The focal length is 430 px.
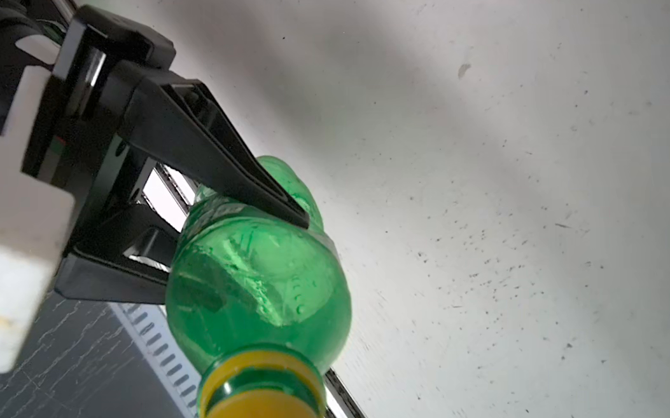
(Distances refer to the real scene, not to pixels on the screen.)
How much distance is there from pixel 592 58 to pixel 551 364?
0.214 metres

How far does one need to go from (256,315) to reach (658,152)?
0.338 metres

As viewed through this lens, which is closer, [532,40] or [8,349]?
[8,349]

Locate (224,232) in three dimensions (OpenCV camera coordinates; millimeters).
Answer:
(-36, 7, 134)

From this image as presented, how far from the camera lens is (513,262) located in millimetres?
358

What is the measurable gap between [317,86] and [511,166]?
15.8cm

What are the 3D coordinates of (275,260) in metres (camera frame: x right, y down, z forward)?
(-0.020, 0.015, 0.135)

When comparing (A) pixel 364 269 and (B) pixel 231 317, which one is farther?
(A) pixel 364 269

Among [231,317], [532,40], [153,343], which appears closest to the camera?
[231,317]

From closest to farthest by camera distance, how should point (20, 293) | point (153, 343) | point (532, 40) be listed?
point (20, 293) < point (532, 40) < point (153, 343)

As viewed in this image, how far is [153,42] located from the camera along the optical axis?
0.151 m

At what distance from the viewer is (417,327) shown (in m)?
0.364

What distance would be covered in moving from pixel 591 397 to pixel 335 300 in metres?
0.312

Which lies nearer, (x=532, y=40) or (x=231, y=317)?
(x=231, y=317)

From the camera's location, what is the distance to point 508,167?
13.88 inches

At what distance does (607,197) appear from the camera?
353mm

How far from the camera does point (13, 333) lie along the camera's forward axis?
0.076m

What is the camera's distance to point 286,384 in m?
0.092

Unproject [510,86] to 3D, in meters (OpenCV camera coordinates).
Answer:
(0.126, -0.085, 0.348)

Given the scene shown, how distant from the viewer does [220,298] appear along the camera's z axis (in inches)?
5.10

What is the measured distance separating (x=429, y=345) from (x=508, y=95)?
7.49 inches

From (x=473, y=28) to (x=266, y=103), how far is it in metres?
0.165

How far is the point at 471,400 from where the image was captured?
36.8cm
